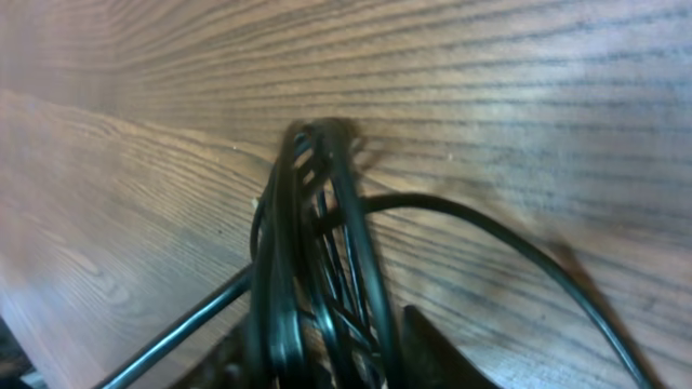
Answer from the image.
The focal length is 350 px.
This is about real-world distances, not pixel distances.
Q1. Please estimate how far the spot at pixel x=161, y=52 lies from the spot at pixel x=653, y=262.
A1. About 30.1 centimeters apart.

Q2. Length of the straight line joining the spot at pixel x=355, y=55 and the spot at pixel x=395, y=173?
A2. Around 5.8 centimeters.

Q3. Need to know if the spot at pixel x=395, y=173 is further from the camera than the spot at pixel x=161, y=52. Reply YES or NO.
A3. NO

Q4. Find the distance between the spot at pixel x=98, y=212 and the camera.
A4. Approximately 35.2 centimeters.

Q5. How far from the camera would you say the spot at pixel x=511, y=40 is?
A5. 12.4 centimeters.

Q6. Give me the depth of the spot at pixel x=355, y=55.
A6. The camera is 16.2 centimeters from the spot at pixel x=355, y=55.

